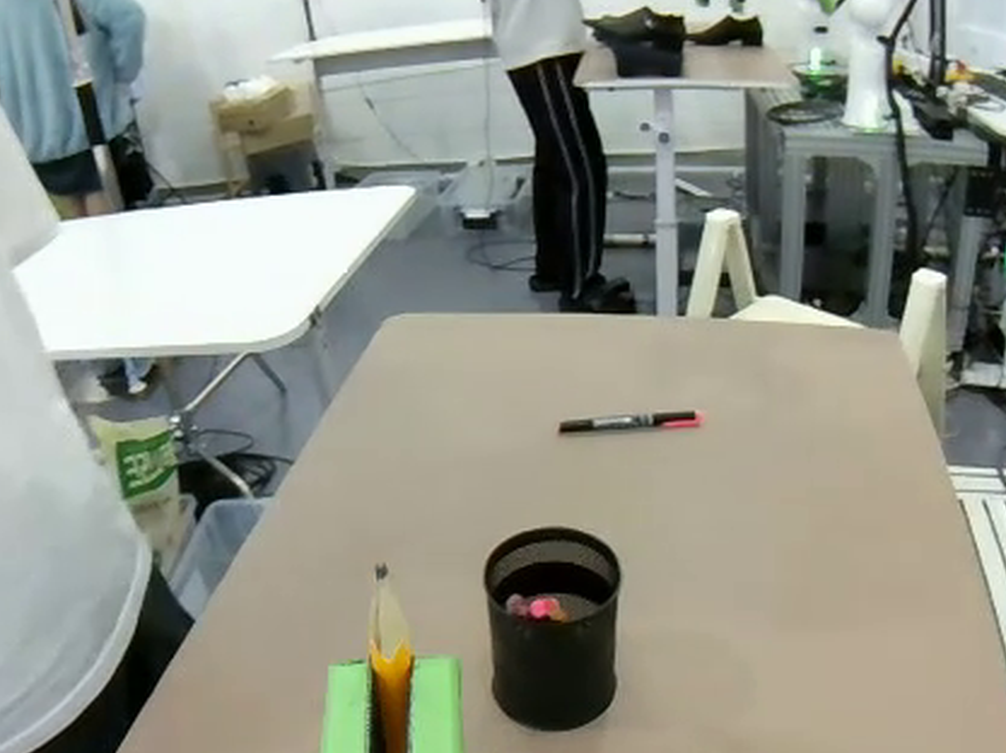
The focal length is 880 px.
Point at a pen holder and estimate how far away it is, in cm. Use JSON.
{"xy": [556, 664], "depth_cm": 50.0}
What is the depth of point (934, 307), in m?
1.050
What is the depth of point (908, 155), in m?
1.988
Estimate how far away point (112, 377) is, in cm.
290.8
